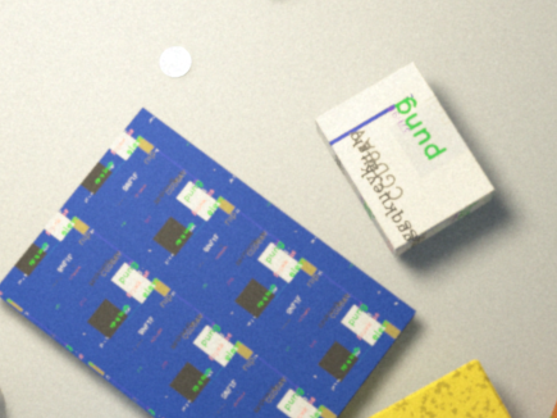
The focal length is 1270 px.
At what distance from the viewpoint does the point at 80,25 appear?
2.644 feet

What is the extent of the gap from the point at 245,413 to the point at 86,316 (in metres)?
0.110

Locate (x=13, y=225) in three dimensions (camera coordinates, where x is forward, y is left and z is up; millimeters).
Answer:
(783, 160, -10)

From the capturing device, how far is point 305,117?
0.784 metres

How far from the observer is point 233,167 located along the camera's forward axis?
781 mm

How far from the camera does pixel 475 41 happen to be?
0.786 metres

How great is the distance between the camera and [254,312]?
0.749 metres

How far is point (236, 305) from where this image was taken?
2.461ft

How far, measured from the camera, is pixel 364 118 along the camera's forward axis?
750mm

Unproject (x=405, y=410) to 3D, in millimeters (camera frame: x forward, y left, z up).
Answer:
(711, -71, -114)

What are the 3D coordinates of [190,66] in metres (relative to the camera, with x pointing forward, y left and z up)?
(0.794, 0.054, 0.088)

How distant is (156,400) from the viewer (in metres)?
0.742

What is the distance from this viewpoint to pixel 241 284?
75.3cm
